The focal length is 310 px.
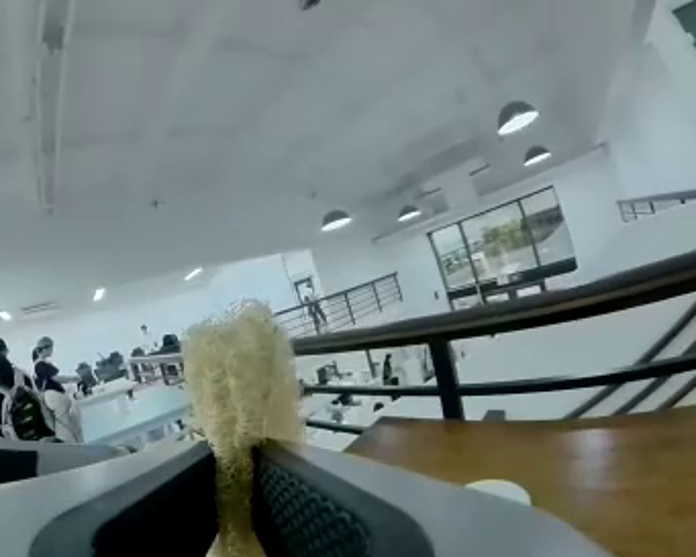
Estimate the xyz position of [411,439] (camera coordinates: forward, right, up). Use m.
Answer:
(0.861, 0.203, -0.452)

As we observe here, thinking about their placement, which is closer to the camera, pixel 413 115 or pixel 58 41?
pixel 58 41

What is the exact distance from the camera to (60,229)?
10.778ft

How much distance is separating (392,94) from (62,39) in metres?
4.233

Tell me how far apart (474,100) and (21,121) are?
20.876 feet

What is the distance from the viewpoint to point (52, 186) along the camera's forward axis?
254.0 cm

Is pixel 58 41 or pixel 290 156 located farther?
pixel 290 156

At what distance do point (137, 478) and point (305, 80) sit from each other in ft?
14.214

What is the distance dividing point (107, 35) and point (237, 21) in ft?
3.994

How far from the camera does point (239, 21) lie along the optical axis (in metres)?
2.336

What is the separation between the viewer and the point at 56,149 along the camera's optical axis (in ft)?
6.962

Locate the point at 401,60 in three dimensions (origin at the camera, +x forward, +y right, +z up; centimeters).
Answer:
(375.3, 86.4, 279.4)

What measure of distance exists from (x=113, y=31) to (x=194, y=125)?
1721 millimetres

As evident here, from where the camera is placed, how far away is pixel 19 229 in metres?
2.781

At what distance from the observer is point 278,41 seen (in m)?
2.803

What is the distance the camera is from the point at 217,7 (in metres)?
2.067

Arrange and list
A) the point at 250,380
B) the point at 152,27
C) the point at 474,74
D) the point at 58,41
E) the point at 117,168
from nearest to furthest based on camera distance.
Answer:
the point at 250,380
the point at 58,41
the point at 152,27
the point at 117,168
the point at 474,74

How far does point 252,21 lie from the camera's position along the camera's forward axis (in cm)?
240.6

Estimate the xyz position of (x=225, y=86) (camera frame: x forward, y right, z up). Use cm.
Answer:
(304.9, -125.0, 225.9)

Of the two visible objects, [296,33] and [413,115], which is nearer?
[296,33]

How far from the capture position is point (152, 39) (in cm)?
199.4

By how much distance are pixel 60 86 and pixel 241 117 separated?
2375 millimetres

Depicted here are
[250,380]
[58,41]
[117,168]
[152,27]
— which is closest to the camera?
[250,380]
